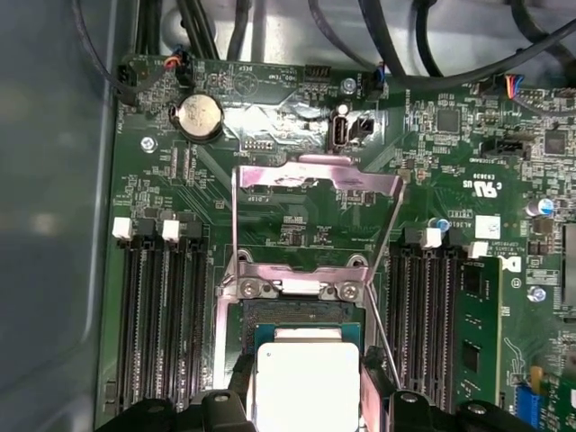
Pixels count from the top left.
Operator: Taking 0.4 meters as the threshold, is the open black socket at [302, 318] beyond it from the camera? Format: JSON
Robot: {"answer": false}
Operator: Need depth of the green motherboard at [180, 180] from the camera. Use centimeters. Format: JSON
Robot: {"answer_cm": 17.0}
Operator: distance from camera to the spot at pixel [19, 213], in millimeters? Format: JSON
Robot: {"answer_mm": 108}
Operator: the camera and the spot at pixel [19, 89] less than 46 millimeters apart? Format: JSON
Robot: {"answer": false}
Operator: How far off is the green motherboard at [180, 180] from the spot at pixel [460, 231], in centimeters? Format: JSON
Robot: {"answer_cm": 13.1}
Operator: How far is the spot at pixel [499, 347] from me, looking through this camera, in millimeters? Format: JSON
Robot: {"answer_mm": 142}
